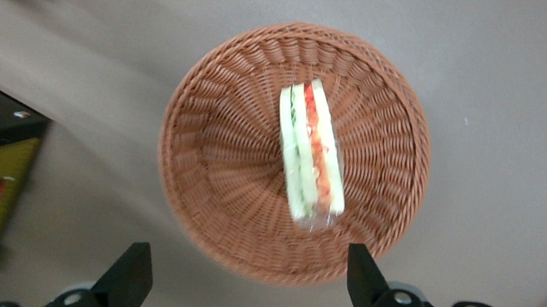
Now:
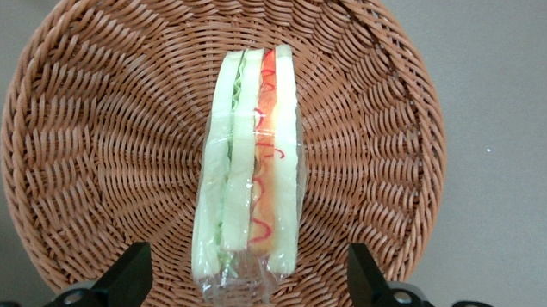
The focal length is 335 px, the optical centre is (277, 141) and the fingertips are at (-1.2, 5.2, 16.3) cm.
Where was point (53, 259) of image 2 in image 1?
[198, 230]
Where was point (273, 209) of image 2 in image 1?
[328, 180]
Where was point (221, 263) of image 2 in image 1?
[307, 210]
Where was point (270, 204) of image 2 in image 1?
[326, 177]
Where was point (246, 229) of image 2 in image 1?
[316, 192]
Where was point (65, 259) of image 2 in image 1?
[204, 229]
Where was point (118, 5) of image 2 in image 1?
[213, 74]
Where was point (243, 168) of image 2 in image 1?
[307, 160]
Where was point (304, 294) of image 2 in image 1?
[353, 233]
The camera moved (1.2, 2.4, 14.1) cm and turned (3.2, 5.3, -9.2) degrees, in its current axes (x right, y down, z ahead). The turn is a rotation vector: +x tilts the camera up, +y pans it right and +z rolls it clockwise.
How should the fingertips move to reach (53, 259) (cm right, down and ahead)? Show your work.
Same point in image 1: (198, 230)
Lens distortion: small
With the camera's turn undone = (198, 230) rotated by (-3.2, -5.3, 9.2) degrees = (147, 236)
Disparity in x = 147 − 53 = 94 px
Pixels from centre = 147 − 277 = -130 px
Depth = (focal length × move right − pixels from centre × move ahead) / disparity = (335 × 1.2 − (-130) × 14.1) / 94 = (402 − (-1833)) / 94 = 2235 / 94 = 23.8 cm
Right of the camera = (x − centre x) × depth / focal length = (53 − 277) × 23.8 / 335 = -15.9 cm
Down from the camera = (y − centre y) × depth / focal length = (259 − 141) × 23.8 / 335 = 8.4 cm
Offset = (right, down, depth) − fingertips = (-15.9, 8.4, 23.8) − (-1.2, 5.2, 16.3) = (-14.7, 3.2, 7.5) cm
If I closed now, would that point be between the fingertips? no
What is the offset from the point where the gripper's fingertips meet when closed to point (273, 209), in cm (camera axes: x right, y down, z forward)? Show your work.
Same point in image 1: (328, 180)
Lens distortion: small, but the shift is too small to rely on once the turn is undone
Estimated depth ≈ 16.0 cm
Right of the camera = (x − centre x) × depth / focal length = (273 − 277) × 16.0 / 335 = -0.2 cm
Down from the camera = (y − centre y) × depth / focal length = (209 − 141) × 16.0 / 335 = 3.2 cm
Offset = (right, down, depth) − fingertips = (-0.2, 3.2, 16.0) − (-1.2, 5.2, 16.3) = (1.0, -2.0, -0.3) cm
If I closed now, would that point be between the fingertips? no
